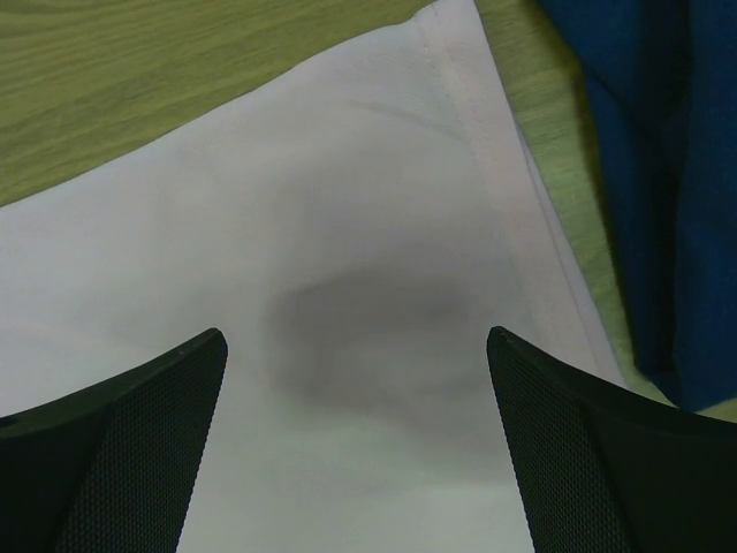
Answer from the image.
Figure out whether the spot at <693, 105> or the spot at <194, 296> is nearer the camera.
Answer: The spot at <693, 105>.
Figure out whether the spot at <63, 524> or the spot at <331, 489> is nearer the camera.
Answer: The spot at <63, 524>.
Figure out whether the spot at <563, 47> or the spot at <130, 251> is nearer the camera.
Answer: The spot at <563, 47>.
